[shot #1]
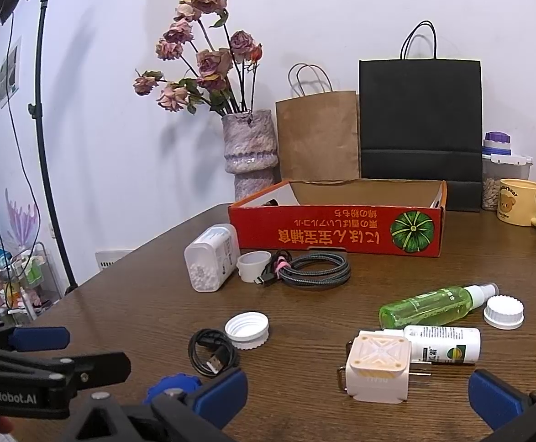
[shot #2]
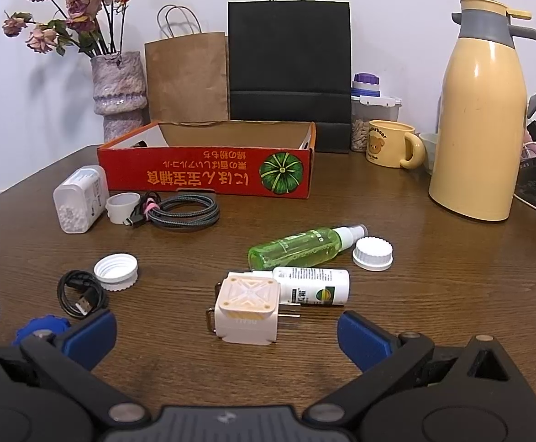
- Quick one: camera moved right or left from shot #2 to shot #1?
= left
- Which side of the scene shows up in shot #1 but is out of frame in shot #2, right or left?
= left
